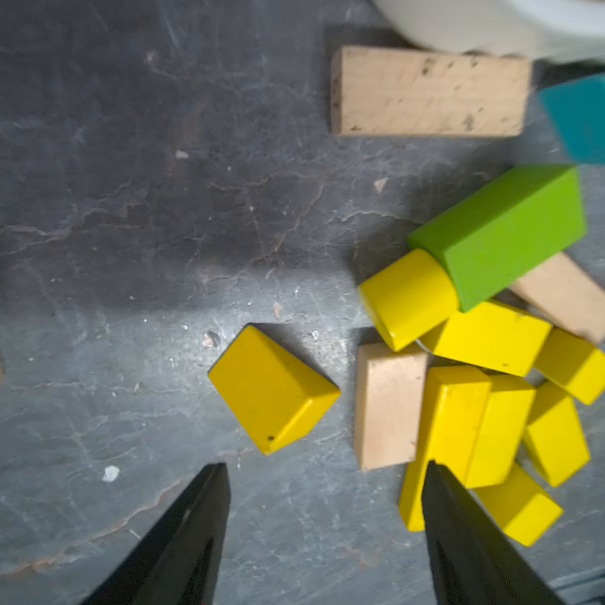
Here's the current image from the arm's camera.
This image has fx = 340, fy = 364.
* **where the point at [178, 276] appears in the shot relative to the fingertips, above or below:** above
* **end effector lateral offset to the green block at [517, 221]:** right by 0.073 m
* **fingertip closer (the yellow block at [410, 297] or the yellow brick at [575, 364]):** the yellow block
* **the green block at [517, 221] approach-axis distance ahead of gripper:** 0.062 m
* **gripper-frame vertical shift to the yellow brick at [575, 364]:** down by 0.020 m
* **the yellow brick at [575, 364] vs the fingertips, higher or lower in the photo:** higher
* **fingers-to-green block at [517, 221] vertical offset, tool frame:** up by 0.054 m
